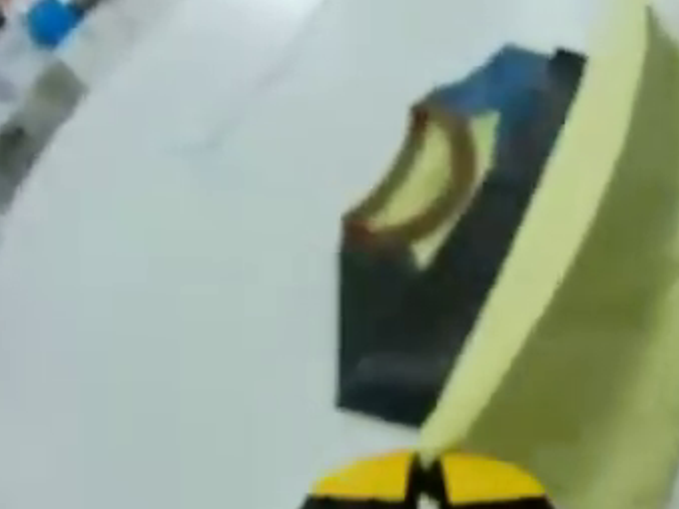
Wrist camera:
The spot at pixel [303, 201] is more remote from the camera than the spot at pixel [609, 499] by 19.7 cm.
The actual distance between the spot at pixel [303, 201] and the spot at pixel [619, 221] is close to 23.8 cm.
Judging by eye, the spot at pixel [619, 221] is 21.7 cm from the camera.
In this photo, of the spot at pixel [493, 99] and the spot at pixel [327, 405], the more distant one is the spot at pixel [493, 99].
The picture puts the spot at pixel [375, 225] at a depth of 30.2 cm.
